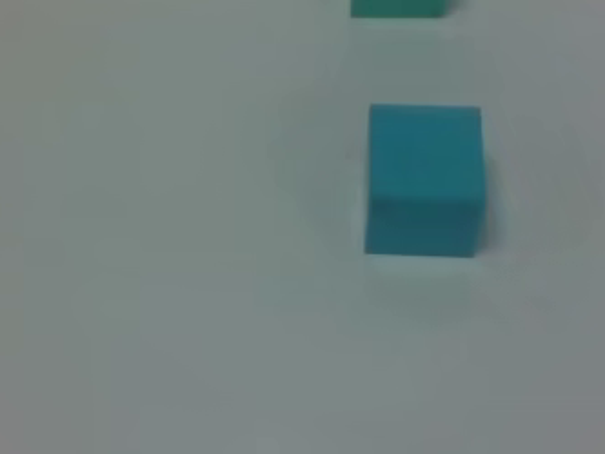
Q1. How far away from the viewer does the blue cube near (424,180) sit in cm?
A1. 37.9 cm

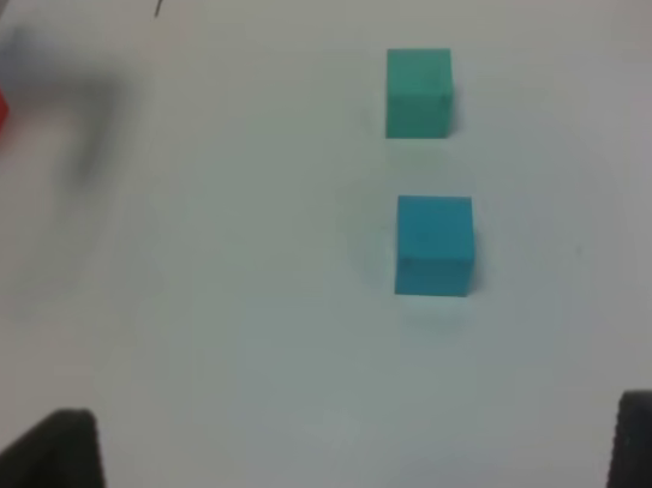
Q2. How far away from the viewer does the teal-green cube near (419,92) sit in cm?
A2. 44.5 cm

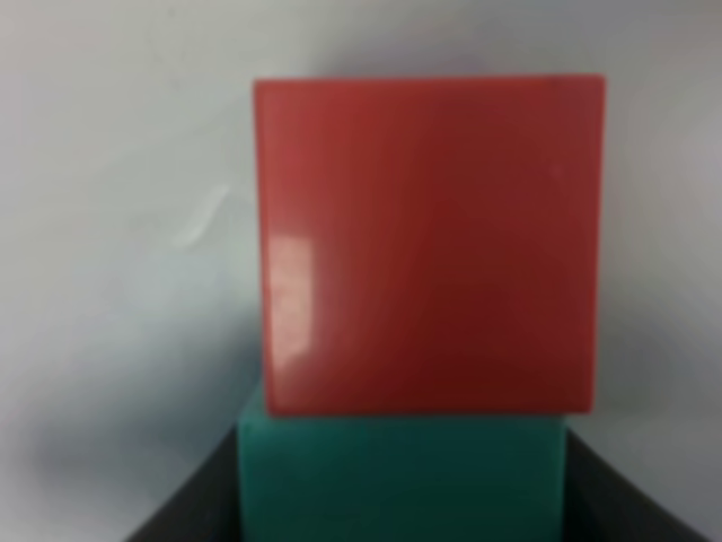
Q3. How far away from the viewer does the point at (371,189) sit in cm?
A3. 8.6 cm

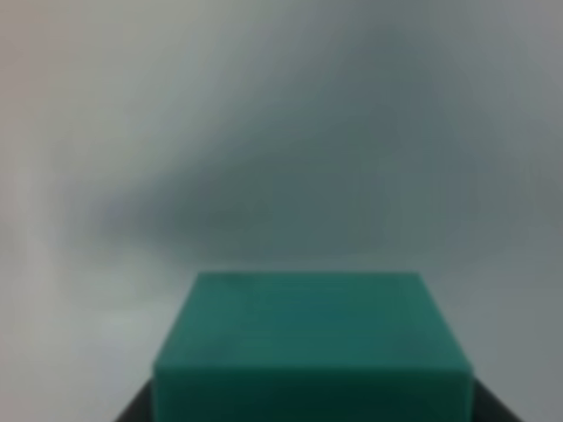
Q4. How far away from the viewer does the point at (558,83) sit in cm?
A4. 18.4 cm

